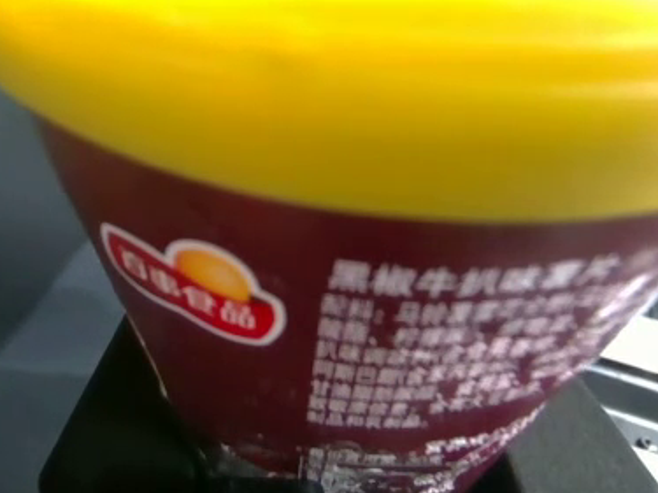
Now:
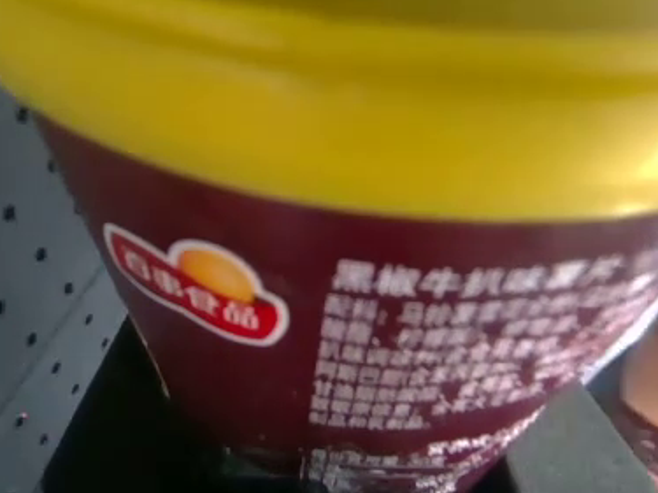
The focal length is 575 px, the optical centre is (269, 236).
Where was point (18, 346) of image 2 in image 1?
out of view
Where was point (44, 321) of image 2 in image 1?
out of view
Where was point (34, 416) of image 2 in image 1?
out of view
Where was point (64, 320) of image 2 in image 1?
out of view
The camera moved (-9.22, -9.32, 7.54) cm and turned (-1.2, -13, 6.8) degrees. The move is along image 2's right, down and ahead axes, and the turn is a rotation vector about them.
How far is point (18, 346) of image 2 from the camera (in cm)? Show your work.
In image 1: out of view, so can't triangulate
Depth by eye ≈ 21.9 cm
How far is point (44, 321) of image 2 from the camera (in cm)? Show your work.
In image 1: out of view, so can't triangulate
Depth by eye ≈ 23.0 cm
